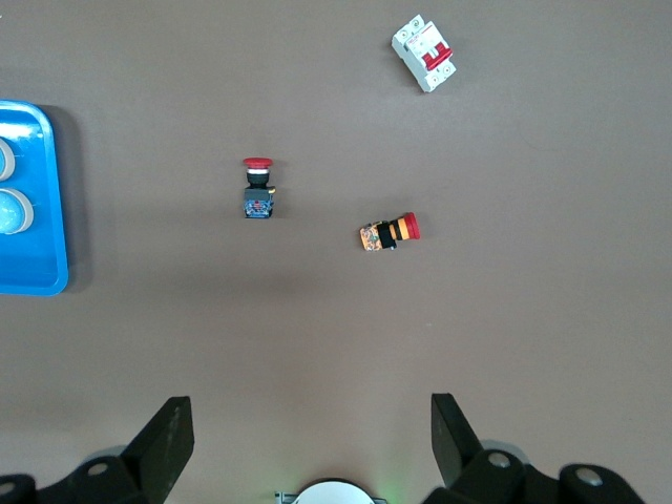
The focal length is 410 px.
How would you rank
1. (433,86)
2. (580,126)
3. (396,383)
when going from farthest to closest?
(396,383) > (580,126) > (433,86)

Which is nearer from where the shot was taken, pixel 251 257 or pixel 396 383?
pixel 251 257

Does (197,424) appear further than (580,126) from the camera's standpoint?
Yes

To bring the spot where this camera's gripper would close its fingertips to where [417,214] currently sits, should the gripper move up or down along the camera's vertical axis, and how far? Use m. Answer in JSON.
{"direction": "up", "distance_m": 0.114}

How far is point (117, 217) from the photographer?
22.62 inches

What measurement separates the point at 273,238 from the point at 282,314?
0.378ft

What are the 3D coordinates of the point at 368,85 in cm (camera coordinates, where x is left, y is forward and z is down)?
(-3.8, 52.3, -21.7)

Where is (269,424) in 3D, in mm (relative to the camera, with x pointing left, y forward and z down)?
(112, 653, 276)

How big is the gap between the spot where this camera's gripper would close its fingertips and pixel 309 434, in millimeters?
545

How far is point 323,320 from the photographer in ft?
1.987

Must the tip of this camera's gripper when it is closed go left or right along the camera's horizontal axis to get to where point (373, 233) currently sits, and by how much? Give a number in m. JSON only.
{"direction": "right", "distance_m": 0.057}

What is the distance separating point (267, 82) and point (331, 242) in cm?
22.7

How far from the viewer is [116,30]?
515mm

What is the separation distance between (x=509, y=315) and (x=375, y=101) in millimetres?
361

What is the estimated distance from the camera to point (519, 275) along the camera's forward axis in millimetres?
581

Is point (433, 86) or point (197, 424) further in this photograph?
point (197, 424)

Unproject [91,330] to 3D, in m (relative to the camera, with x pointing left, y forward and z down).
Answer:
(0.379, 0.620, 0.118)

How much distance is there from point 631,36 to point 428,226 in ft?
1.113

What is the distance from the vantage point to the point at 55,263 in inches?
23.22

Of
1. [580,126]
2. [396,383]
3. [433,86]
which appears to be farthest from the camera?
[396,383]

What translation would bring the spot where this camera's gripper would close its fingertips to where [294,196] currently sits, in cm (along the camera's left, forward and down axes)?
(5.0, 39.7, -13.8)

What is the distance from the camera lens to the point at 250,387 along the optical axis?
637 millimetres

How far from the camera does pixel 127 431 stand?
2.176ft

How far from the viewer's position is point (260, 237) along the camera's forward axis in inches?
22.70

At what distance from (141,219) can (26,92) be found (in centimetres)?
21.7

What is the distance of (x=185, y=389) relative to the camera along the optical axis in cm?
64.1

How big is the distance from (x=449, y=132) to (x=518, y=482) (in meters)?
0.499
